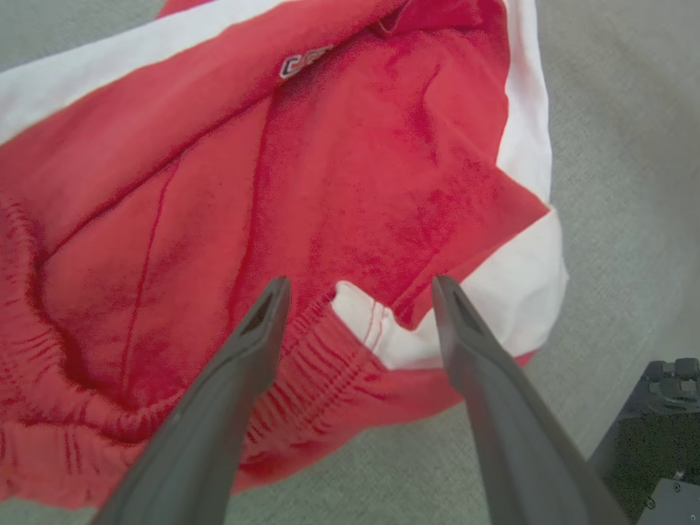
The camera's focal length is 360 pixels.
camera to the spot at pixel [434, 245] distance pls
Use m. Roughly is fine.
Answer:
0.15
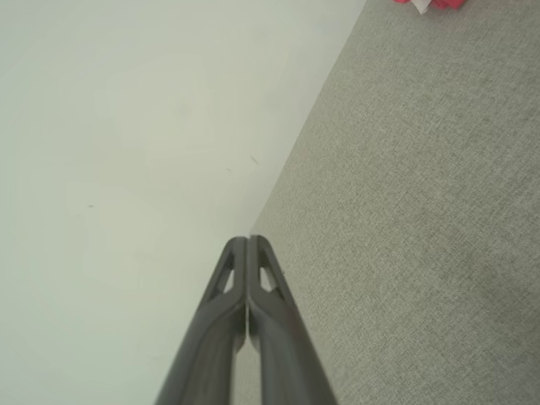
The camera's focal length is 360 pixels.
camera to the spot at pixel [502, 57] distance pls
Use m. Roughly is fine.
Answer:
0.20
